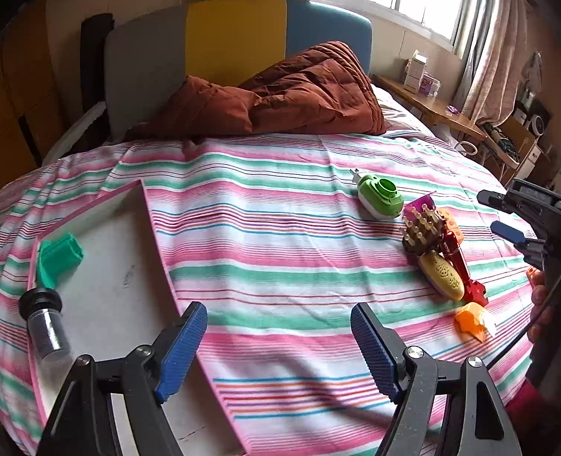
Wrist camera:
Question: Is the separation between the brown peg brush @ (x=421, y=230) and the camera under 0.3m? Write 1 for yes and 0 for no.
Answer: 1

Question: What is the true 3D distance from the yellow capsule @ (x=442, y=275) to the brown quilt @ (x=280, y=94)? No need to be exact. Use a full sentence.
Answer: Taking depth into account, the yellow capsule @ (x=442, y=275) and the brown quilt @ (x=280, y=94) are 38cm apart.

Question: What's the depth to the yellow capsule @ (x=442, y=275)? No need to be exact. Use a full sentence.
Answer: The distance between the lens and the yellow capsule @ (x=442, y=275) is 20cm.

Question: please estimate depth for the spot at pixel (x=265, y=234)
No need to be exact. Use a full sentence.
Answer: The spot at pixel (x=265, y=234) has a depth from the camera of 24cm.

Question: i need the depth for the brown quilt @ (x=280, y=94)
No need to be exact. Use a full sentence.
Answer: Along the camera's viewing axis, the brown quilt @ (x=280, y=94) is 37cm out.

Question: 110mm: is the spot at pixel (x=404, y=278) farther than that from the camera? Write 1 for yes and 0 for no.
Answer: 1

